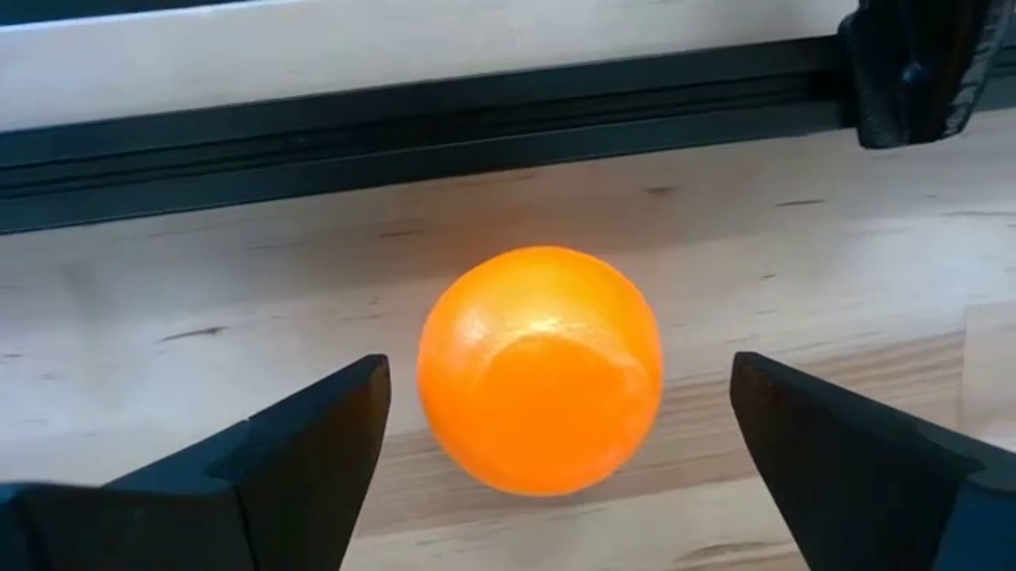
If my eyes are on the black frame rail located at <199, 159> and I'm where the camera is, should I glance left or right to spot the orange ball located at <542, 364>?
right
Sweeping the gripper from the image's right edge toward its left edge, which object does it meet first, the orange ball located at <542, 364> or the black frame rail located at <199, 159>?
the orange ball
